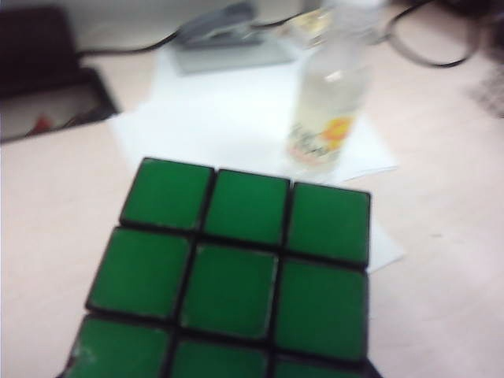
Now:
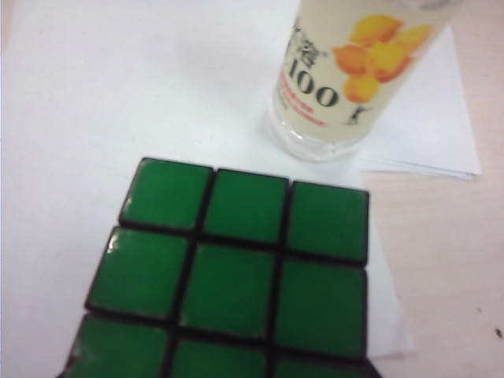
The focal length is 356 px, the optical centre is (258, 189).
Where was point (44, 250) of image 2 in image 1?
hidden
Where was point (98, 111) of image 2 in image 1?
hidden
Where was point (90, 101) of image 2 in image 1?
hidden
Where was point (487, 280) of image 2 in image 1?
[421, 214]
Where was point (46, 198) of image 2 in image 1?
hidden
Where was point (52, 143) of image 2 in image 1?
hidden
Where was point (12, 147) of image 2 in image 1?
hidden
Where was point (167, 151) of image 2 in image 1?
hidden
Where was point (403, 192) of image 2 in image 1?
[367, 185]
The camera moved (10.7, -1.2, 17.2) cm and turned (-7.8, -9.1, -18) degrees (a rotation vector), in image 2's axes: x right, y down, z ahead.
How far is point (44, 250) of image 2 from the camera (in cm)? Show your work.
Same point in image 1: hidden, so can't triangulate
Depth ≈ 17.4 cm
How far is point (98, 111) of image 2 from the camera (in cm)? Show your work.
Same point in image 1: hidden, so can't triangulate
Depth ≈ 21.2 cm
